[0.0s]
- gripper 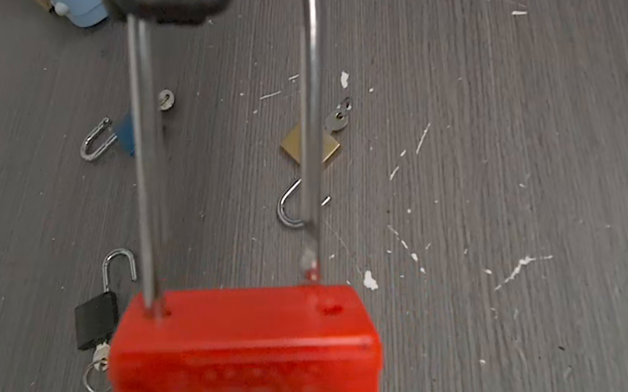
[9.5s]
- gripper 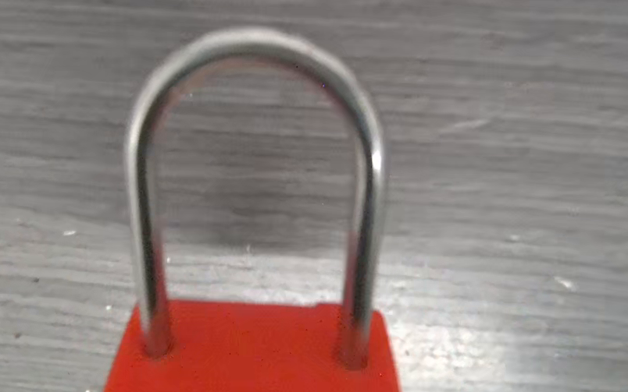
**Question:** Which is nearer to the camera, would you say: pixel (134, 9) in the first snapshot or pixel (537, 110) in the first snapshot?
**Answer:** Pixel (134, 9) in the first snapshot.

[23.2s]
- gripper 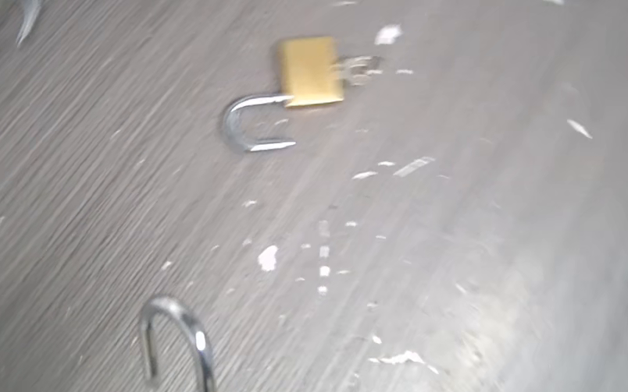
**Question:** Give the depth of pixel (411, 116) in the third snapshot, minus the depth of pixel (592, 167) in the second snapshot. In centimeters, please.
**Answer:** 15.9cm.

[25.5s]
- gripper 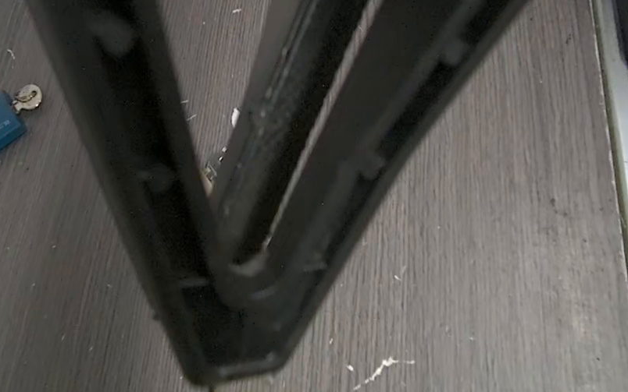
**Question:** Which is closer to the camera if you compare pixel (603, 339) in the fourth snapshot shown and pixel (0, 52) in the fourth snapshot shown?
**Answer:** Pixel (603, 339) in the fourth snapshot shown.

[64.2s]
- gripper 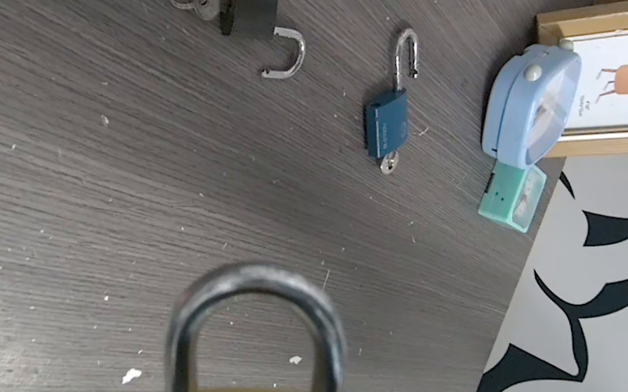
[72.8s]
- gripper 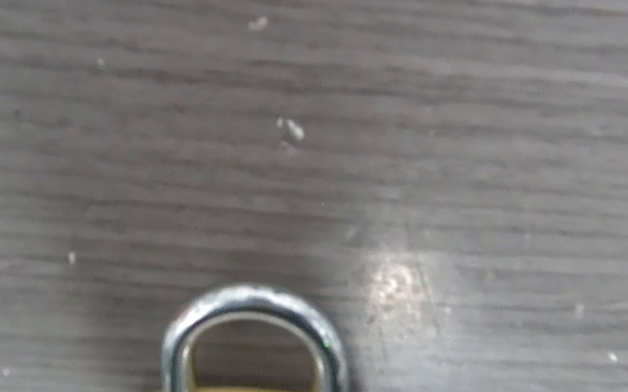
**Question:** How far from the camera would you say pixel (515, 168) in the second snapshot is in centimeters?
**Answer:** 13.3cm.

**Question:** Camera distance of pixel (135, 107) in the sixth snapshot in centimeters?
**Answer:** 7.3cm.

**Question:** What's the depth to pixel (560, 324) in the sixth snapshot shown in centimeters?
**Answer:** 9.9cm.

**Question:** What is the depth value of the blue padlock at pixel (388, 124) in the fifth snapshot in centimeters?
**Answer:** 36.5cm.

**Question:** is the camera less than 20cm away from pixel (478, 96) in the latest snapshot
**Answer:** Yes.

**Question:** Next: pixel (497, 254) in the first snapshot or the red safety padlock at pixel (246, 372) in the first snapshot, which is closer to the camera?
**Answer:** The red safety padlock at pixel (246, 372) in the first snapshot.

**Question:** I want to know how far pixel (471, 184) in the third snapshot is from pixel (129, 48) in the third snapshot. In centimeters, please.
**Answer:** 19.5cm.

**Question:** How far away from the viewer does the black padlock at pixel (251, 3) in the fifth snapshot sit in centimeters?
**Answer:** 25.3cm.

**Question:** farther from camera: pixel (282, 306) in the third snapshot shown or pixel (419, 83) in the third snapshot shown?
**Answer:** Pixel (419, 83) in the third snapshot shown.

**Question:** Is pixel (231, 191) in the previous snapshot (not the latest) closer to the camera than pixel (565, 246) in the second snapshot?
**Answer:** No.

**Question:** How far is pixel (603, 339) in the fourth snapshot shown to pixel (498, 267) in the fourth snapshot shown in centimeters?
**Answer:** 5.2cm.

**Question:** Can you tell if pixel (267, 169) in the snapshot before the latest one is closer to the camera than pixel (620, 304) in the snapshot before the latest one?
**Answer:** Yes.

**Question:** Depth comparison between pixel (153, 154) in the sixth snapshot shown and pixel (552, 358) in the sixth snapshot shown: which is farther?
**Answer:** Pixel (552, 358) in the sixth snapshot shown.

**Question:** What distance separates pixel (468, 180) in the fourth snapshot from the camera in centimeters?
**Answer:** 30.2cm.

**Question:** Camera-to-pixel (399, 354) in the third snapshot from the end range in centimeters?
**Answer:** 27.1cm.

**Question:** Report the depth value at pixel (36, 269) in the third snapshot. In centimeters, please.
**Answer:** 23.7cm.

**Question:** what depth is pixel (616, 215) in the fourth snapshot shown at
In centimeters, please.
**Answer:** 28.9cm.

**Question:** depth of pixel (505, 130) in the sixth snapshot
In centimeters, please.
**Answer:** 8.3cm.

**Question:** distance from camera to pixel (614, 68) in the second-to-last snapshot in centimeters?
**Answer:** 52.6cm.

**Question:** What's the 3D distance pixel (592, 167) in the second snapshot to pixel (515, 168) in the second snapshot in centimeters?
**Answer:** 1.8cm.

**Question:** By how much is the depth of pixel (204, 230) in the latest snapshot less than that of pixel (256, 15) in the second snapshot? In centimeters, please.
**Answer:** 3.7cm.

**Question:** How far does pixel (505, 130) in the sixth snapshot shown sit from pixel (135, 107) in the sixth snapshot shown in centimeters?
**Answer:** 5.5cm.

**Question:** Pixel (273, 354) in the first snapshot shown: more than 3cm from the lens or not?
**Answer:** Yes.

